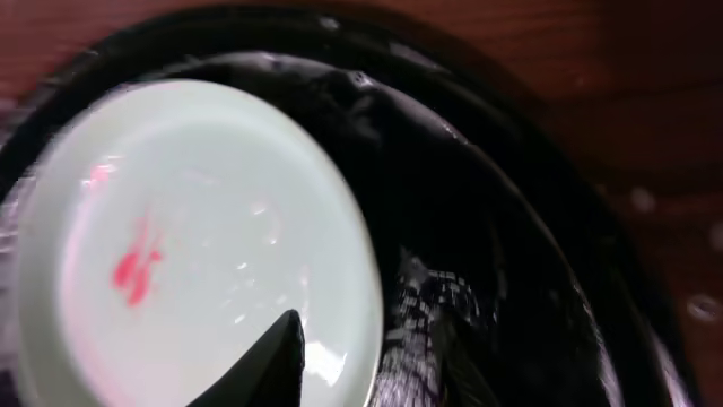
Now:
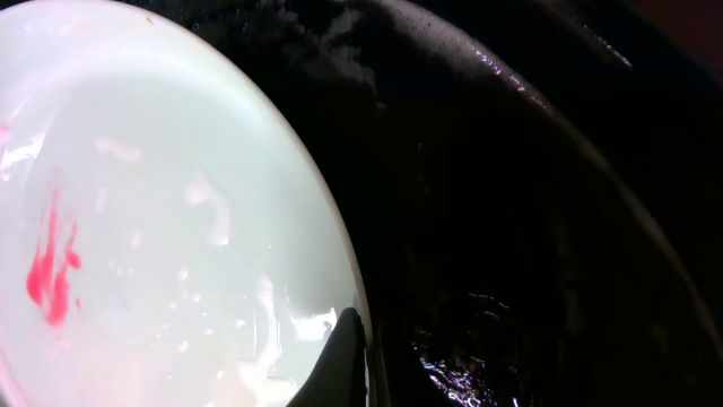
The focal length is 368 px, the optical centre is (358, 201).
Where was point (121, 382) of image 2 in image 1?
[196, 342]
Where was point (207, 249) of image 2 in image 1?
[274, 244]
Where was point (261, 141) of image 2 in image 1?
[318, 176]
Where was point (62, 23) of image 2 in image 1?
[187, 95]
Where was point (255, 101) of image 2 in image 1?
[316, 151]
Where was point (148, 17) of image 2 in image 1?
[245, 95]
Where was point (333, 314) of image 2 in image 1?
[359, 286]
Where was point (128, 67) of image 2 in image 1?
[230, 125]
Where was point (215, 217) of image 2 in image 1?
[282, 223]
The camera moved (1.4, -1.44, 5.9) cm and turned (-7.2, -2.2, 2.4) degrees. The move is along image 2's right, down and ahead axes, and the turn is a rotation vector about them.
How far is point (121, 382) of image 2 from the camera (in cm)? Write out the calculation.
In image 1: (196, 342)
Lens distortion: small
Without the rotation = (196, 342) rotated by (7.2, 2.2, -2.4) degrees = (223, 295)
Parallax in x = 223 - 121 = 102 px
Pixels from centre = 223 - 358 = -135 px
Depth = (focal length * move right - pixels from centre * move ahead) / parallax = (368 * 1.4 - (-135) * 5.9) / 102 = (515.2 - (-796.5)) / 102 = 1311.7 / 102 = 12.9 cm
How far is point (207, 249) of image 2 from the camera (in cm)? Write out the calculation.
In image 1: (274, 244)
Lens distortion: small
Without the rotation = (274, 244) rotated by (7.2, 2.2, -2.4) degrees = (290, 201)
Parallax in x = 290 - 207 = 83 px
Pixels from centre = 290 - 358 = -68 px
Depth = (focal length * move right - pixels from centre * move ahead) / parallax = (368 * 1.4 - (-68) * 5.9) / 83 = (515.2 - (-401.2)) / 83 = 916.4 / 83 = 11.0 cm
